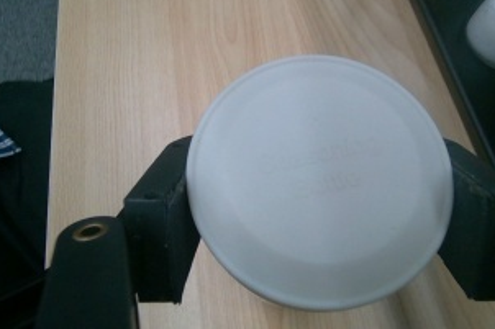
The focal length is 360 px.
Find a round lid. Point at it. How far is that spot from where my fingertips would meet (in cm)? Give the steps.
Where the fingertips would meet: pixel (302, 160), depth: about 11.2 cm
Round lid: pixel (320, 169), depth: about 7.8 cm
Forward = object depth - fingertip depth = 7.8 - 11.2 = -3.4 cm
Right of the fingertips: about 0.1 cm
Down from the fingertips: about -0.1 cm
Distance = sqrt(forward^2 + right^2 + down^2) = sqrt((-3.4)^2 + 0.1^2 + (-0.1)^2) = 3.4 cm
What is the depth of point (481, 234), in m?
0.068
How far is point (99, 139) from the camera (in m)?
0.246
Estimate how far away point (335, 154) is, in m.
0.079
